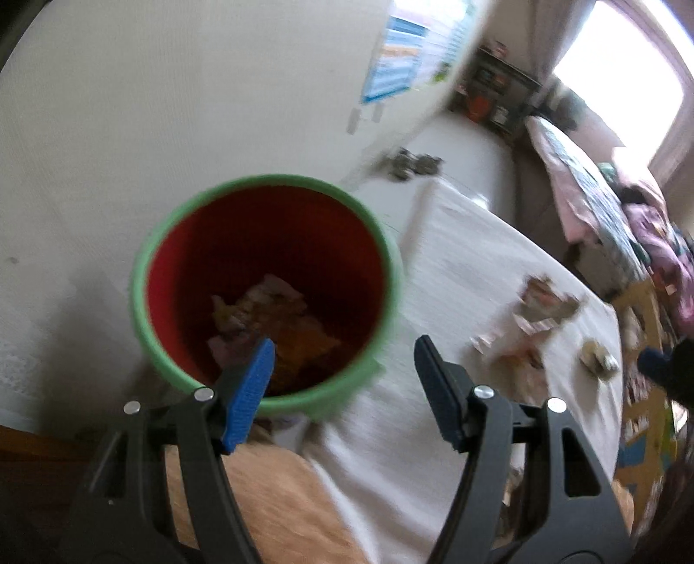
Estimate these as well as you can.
### Need depth of the poster at (399, 57) from the camera. I need it in cm. Round it. Use a full sentence.
The distance from the camera to the poster at (399, 57) comes out to 61 centimeters.

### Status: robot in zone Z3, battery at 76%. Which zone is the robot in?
The robot is in zone Z3.

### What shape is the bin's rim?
Round.

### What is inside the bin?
Some crumpled wrapper-like pieces are inside the bin.

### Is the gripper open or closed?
It is open.

